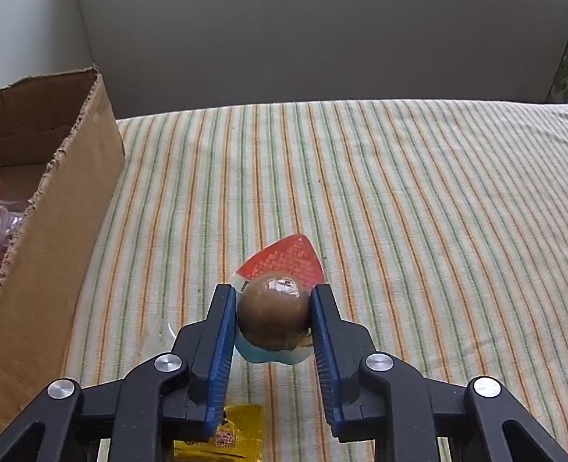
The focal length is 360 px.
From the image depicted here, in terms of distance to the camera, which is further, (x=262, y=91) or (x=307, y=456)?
(x=262, y=91)

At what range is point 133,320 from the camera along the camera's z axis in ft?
0.482

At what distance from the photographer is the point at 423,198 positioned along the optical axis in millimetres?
193

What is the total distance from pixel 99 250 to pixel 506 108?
32.7 centimetres

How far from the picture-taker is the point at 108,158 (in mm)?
180

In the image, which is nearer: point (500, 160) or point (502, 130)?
point (500, 160)

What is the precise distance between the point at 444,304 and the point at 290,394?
8.1 cm

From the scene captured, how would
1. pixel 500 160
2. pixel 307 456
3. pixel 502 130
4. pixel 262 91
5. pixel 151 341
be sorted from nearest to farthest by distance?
pixel 307 456, pixel 151 341, pixel 500 160, pixel 502 130, pixel 262 91

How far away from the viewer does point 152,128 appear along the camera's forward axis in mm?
227

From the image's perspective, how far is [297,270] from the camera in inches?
4.79

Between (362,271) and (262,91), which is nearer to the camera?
(362,271)

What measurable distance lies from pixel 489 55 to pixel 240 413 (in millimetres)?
837

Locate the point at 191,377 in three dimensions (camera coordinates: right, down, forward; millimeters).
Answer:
(-21, 34, 75)

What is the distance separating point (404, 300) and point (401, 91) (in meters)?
0.667

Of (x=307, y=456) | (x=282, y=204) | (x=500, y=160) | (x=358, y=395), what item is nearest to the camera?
(x=358, y=395)

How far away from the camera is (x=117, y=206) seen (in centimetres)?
18.9

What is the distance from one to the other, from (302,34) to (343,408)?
0.649 m

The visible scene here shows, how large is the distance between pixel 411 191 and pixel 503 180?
74 mm

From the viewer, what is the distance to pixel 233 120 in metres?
0.235

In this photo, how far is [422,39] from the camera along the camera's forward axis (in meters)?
0.606

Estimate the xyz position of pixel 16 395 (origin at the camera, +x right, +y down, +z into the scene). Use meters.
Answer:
(-0.090, 0.059, 0.088)

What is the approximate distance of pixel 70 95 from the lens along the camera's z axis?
0.177m

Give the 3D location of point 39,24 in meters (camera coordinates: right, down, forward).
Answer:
(-0.357, -0.294, 0.366)
